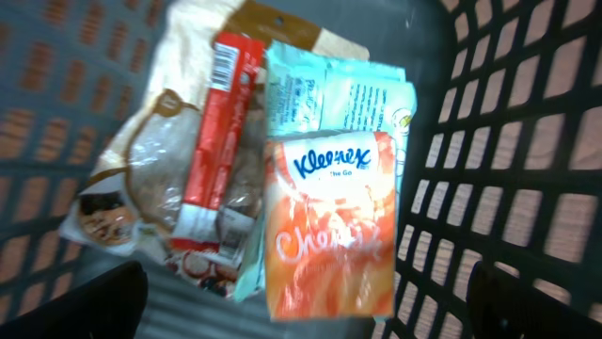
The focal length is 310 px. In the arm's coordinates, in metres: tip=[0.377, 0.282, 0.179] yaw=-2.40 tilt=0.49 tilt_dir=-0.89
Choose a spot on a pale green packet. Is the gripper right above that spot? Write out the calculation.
Pale green packet: pixel (329, 93)
Where the gripper would land: (297, 258)
Offset right in the image ≈ 0.013 m
Offset up in the image ≈ 0.071 m
Image right, in the arm's axes = (cos(yaw), sin(yaw)) = (cos(-2.40), sin(-2.40)) = (-0.737, -0.675)
Image up, in the arm's axes = (-sin(yaw), cos(yaw)) = (0.675, -0.737)
Move = offset right × image right + offset up × image up = 0.013 × (-0.737, -0.675) + 0.071 × (0.675, -0.737) = (0.038, -0.061) m
Goal = tip + move = (0.377, 0.282) + (0.038, -0.061) = (0.415, 0.221) m
Length of the move = √(0.038² + (-0.061)²) = 0.072 m
Lined up (within 0.02 m)? 0.072 ≥ 0.02, so no
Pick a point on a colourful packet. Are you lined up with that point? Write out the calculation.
Colourful packet: pixel (331, 194)
Where the gripper would land: (297, 258)
Offset right in the image ≈ 0.012 m
Offset up in the image ≈ 0.025 m
Image right, in the arm's axes = (cos(yaw), sin(yaw)) = (cos(-2.40), sin(-2.40)) = (-0.737, -0.675)
Image up, in the arm's axes = (-sin(yaw), cos(yaw)) = (0.675, -0.737)
Move = offset right × image right + offset up × image up = 0.012 × (-0.737, -0.675) + 0.025 × (0.675, -0.737) = (0.008, -0.027) m
Goal = tip + move = (0.377, 0.282) + (0.008, -0.027) = (0.385, 0.255) m
Length of the move = √(0.008² + (-0.027)²) = 0.028 m
Lined up (within 0.02 m)? 0.028 ≥ 0.02, so no
